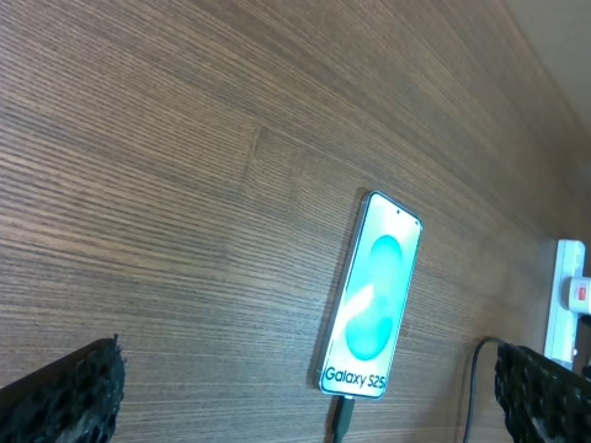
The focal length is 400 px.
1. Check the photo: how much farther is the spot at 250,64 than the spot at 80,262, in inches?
2.1
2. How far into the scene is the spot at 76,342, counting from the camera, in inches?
7.1
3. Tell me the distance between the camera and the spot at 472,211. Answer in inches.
15.9
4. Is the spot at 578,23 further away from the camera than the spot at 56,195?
Yes
